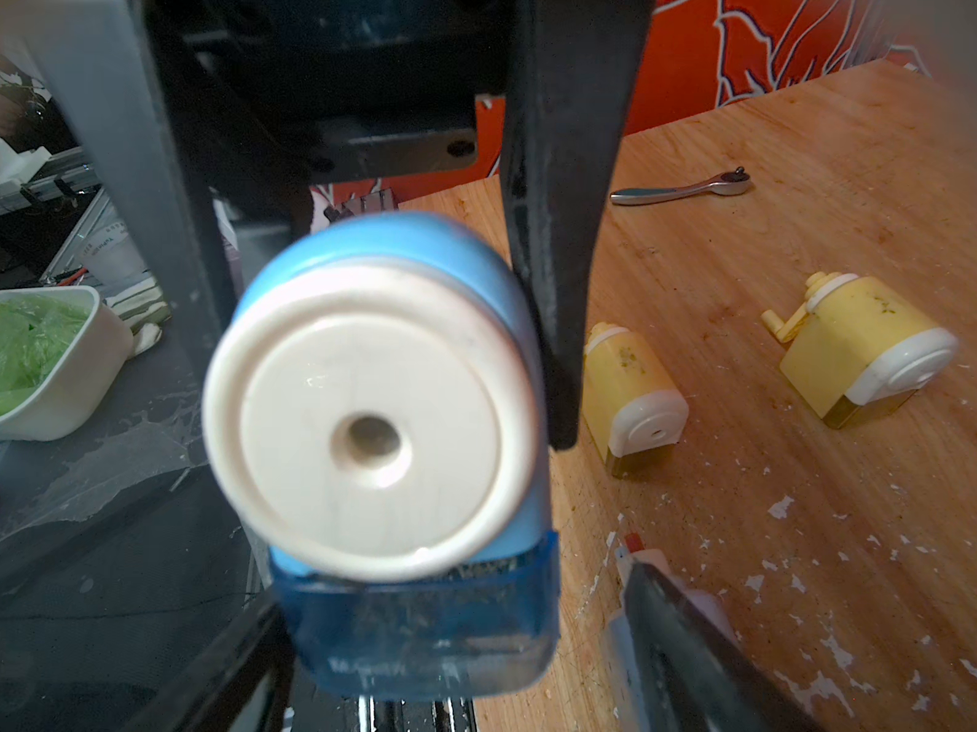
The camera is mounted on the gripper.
Estimate how far the light blue pencil sharpener near column 376, row 420 sits to the left or right of the gripper tips.
Just about 1.4 centimetres to the left.

in gripper frame, up/down to the light blue pencil sharpener near column 376, row 420?
Estimate: 5.2 centimetres up.

